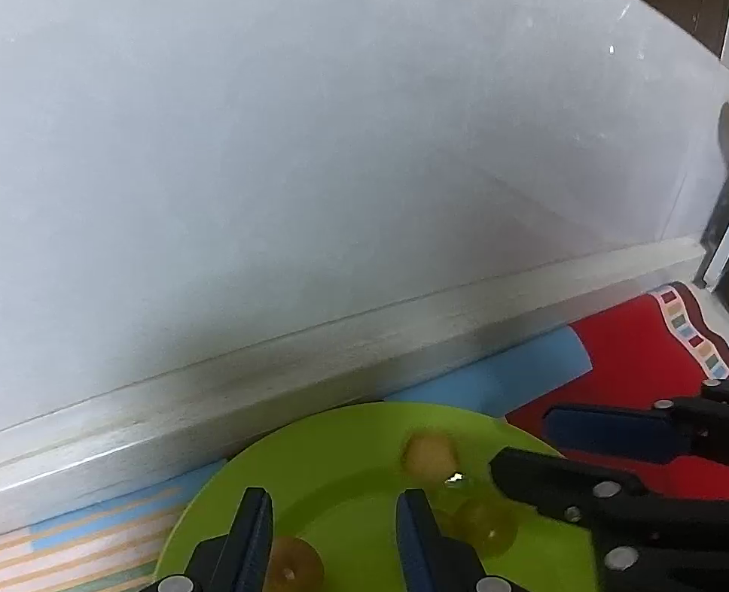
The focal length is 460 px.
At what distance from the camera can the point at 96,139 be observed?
0.378 feet

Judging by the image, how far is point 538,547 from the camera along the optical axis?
0.18 m

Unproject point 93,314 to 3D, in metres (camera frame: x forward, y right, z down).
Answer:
(0.145, -0.096, 0.003)

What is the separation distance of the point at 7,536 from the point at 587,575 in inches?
10.61

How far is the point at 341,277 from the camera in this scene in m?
0.20

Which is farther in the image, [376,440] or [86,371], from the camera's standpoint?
[376,440]

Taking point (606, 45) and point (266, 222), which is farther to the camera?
point (606, 45)

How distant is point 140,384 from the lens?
0.17 meters

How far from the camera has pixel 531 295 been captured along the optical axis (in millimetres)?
275

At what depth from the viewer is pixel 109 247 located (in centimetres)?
13.6

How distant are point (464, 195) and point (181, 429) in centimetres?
16.4

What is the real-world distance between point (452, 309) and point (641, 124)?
18.2 centimetres

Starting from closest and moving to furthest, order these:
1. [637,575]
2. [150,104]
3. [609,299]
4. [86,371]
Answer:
[637,575], [150,104], [86,371], [609,299]

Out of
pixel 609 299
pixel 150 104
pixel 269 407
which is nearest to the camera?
pixel 150 104

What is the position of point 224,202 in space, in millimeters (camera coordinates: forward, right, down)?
(152, -47, -33)

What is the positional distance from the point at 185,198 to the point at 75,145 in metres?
0.04

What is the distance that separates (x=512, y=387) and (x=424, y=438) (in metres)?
0.08

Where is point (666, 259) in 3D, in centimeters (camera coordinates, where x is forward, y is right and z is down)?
(36.7, 28.2, -4.7)

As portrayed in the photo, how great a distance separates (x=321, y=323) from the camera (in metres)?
0.21

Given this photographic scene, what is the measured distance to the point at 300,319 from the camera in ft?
0.66

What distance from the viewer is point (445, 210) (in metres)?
0.21

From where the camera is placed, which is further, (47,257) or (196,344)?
(196,344)

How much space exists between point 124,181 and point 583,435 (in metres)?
0.18
